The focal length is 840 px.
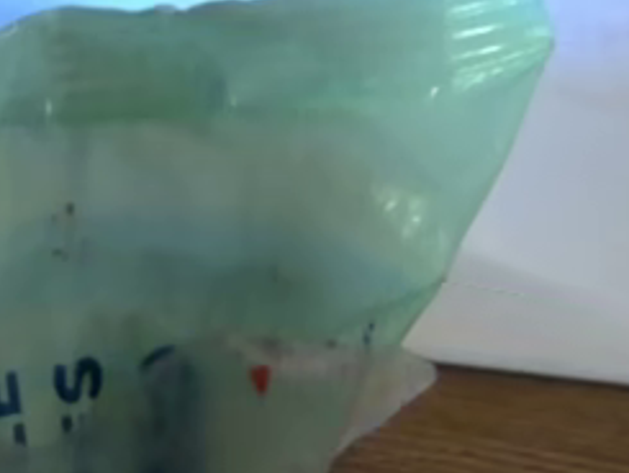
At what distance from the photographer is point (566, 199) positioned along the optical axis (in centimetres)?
19.0

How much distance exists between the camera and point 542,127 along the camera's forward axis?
0.174m

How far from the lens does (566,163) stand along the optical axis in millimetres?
181

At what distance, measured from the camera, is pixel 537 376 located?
25.3 centimetres

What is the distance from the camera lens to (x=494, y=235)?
20.3cm

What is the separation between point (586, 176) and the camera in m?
0.183

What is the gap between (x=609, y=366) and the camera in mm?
241

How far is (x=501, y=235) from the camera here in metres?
0.202

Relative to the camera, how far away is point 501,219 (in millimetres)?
198
